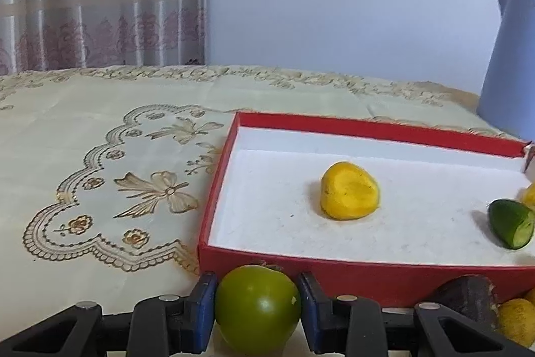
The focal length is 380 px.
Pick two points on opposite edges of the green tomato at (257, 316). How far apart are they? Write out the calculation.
Physical span ≈ 3.4 cm
Edge pixels: (257, 264), (257, 356)
Apparent span = 356 - 264 = 92 px
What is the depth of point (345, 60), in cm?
118.8
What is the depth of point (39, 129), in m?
0.366
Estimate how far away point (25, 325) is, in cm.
15.4
